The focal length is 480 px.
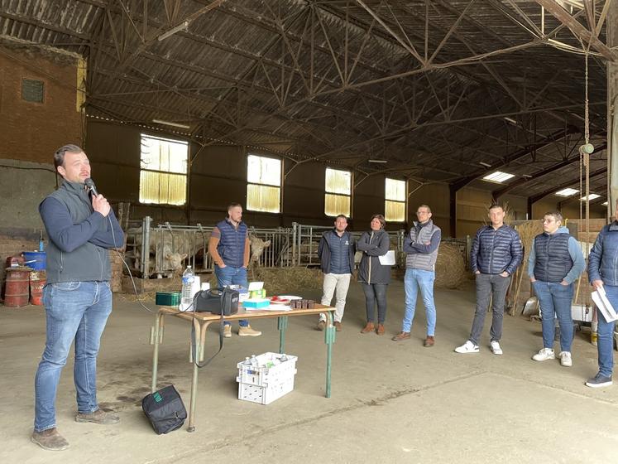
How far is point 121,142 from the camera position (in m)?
15.5

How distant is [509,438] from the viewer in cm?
320

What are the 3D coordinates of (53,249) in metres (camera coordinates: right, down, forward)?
(-1.50, 0.10, 2.83)

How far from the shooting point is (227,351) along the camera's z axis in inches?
210

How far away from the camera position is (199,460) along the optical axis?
2750 millimetres

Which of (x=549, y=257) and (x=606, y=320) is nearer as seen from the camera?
(x=606, y=320)

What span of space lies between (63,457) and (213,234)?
3.67 m

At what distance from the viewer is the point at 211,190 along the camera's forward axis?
1775 cm

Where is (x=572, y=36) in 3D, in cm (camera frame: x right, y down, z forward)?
(529, -392, 970)

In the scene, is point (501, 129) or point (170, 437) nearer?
point (170, 437)

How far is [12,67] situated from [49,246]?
9721 millimetres

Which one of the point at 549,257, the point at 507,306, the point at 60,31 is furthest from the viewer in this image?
the point at 60,31

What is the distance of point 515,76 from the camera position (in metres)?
14.1

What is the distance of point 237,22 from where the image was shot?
12.3 m

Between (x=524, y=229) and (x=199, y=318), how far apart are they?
7359mm

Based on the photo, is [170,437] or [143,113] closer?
[170,437]

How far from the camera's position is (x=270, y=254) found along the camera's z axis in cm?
1364

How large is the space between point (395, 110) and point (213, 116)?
6.70m

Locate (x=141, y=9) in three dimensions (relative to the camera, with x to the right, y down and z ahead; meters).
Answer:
(-3.74, -4.97, 10.79)

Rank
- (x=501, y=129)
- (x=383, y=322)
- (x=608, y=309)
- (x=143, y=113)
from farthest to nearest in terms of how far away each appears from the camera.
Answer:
(x=501, y=129), (x=143, y=113), (x=383, y=322), (x=608, y=309)

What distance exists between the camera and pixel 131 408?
11.6 feet

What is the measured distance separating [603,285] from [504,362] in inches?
52.5

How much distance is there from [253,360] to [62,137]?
9.51 m
